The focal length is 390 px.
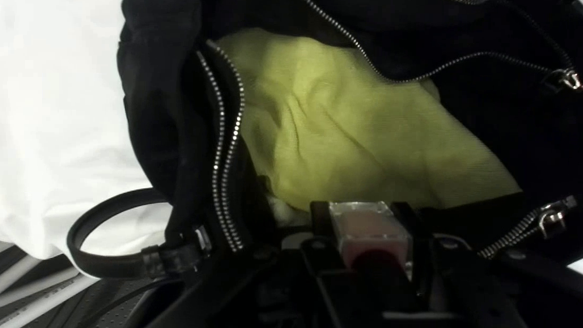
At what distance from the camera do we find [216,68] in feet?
0.557

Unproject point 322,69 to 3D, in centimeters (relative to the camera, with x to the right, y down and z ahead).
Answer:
(2.1, -6.5, 27.1)

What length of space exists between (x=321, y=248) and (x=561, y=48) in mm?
199

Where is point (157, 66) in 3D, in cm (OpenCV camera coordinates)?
(-5.4, -3.9, 15.8)

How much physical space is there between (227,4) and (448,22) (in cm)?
12.8

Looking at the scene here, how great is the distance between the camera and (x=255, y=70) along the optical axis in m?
0.275

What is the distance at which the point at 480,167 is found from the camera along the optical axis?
0.273 meters

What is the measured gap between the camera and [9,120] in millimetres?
348

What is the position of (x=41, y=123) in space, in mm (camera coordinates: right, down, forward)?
(-220, -36, 344)

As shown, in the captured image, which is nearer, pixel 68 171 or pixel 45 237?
pixel 68 171

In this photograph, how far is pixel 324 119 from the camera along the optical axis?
0.277m

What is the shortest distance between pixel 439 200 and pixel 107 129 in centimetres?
27.9

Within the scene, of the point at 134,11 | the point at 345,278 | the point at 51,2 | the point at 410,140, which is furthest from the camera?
the point at 51,2

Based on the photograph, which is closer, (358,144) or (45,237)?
(358,144)

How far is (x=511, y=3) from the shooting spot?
0.735 feet

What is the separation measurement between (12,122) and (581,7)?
0.425 meters

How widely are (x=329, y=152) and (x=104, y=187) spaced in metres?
0.212

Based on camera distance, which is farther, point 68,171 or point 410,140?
point 68,171

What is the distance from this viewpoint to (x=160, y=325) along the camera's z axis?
8.9cm

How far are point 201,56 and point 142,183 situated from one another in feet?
0.704

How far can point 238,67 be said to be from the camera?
272mm

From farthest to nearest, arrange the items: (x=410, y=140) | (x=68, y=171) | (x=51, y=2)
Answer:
(x=68, y=171) → (x=51, y=2) → (x=410, y=140)

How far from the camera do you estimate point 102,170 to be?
34.8 centimetres
